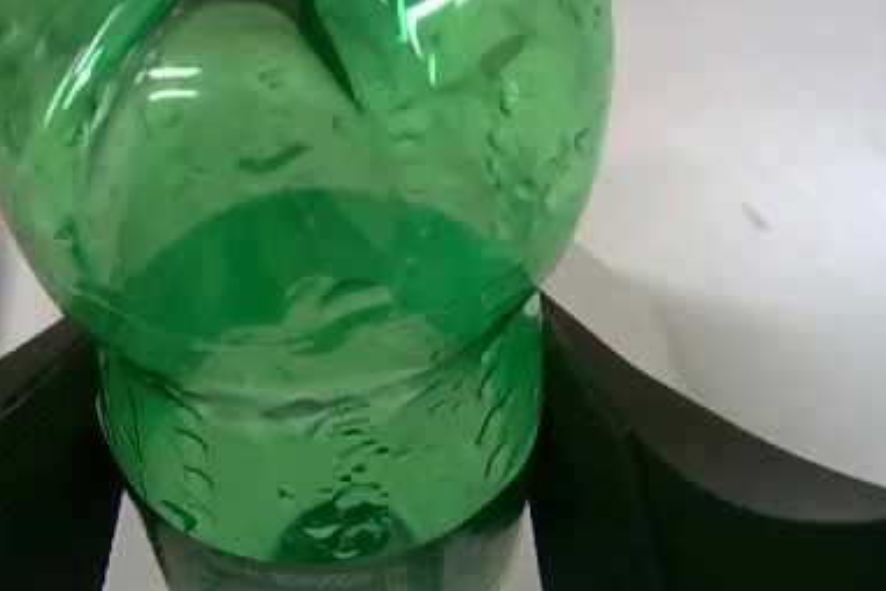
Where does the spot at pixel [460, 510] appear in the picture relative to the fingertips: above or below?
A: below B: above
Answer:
A
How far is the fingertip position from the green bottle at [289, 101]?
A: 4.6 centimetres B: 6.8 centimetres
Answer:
B
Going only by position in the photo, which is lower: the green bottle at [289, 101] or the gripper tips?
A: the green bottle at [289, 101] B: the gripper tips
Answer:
B
